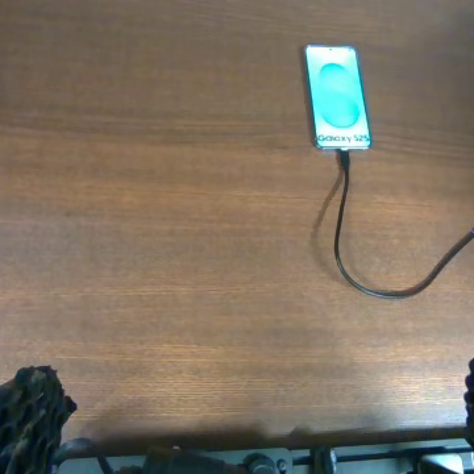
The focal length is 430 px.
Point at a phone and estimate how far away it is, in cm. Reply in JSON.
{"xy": [337, 98], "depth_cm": 53.3}
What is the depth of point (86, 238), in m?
0.437
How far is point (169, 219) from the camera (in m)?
0.458
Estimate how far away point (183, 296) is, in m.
0.438
